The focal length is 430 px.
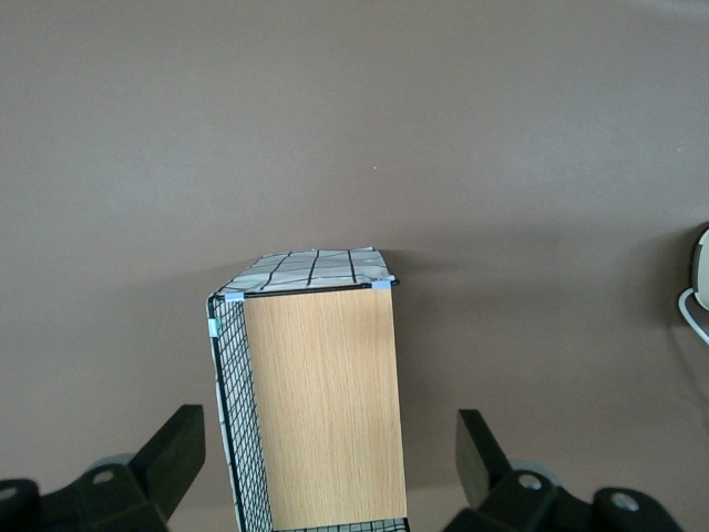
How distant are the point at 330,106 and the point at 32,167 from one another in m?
0.384

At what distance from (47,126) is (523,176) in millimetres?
607

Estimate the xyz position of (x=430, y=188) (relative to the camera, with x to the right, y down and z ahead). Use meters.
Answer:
(0.094, -0.107, 0.556)

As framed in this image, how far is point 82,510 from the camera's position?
0.089 metres

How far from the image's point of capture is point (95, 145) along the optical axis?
538 millimetres

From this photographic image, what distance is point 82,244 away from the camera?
21.80 inches

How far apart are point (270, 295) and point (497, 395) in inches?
15.03

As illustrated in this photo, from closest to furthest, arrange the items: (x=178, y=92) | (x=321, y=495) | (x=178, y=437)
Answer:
(x=178, y=437)
(x=321, y=495)
(x=178, y=92)

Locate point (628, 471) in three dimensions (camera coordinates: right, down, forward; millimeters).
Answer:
(400, 295, 630)

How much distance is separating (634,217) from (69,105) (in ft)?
2.431

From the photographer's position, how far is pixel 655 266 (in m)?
0.580

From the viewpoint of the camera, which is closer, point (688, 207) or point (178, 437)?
point (178, 437)

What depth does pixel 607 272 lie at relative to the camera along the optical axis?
57.9 centimetres

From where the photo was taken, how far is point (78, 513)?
9.1cm

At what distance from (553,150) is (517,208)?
8.6 cm

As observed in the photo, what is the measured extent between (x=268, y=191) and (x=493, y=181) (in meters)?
0.291

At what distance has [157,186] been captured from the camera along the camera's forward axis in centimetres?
54.5

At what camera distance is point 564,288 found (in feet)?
1.906

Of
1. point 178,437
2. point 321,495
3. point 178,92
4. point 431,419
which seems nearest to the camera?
point 178,437

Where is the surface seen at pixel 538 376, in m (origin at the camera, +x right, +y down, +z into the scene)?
(0.254, 0.146, 0.599)

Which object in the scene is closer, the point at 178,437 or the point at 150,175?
the point at 178,437

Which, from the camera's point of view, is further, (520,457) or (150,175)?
(520,457)

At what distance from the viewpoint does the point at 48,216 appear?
0.548 meters
